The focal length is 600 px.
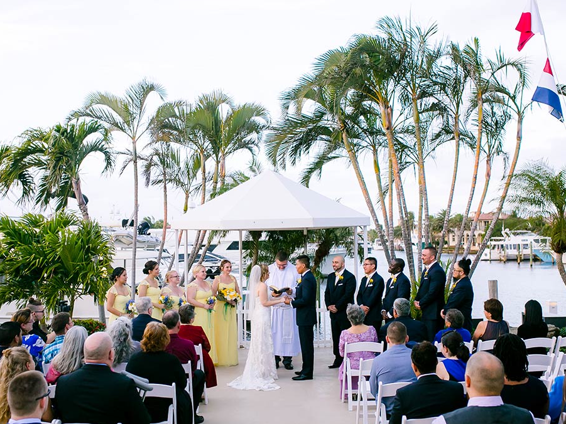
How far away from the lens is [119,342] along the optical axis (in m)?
5.30

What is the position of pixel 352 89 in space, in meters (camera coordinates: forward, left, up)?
(14.29, -1.66, 2.92)

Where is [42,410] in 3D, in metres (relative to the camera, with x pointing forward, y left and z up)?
(3.46, 1.39, -1.15)

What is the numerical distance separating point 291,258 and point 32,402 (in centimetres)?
1345

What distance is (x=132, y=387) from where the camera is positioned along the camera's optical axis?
14.3ft

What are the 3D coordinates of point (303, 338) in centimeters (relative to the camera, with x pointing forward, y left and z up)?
(940, -32, -198)

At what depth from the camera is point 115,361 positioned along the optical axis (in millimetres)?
5282

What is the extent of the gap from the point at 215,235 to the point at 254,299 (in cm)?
928

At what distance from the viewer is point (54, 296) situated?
32.4ft

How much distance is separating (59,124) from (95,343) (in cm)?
979

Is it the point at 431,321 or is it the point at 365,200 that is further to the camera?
the point at 365,200

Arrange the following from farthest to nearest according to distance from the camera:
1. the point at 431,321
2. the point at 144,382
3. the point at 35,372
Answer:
the point at 431,321 → the point at 144,382 → the point at 35,372

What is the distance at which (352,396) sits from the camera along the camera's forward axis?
811 centimetres

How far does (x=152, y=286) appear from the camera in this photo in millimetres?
9620

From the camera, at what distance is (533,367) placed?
21.9 feet

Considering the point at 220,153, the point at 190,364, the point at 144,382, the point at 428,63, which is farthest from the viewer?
the point at 220,153

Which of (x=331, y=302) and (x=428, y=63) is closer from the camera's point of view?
(x=331, y=302)

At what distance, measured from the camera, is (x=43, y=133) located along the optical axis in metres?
13.2

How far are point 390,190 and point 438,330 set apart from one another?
718 cm

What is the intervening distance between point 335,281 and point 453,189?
671cm

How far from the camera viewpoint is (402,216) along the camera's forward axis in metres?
15.3

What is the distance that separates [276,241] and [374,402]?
938cm
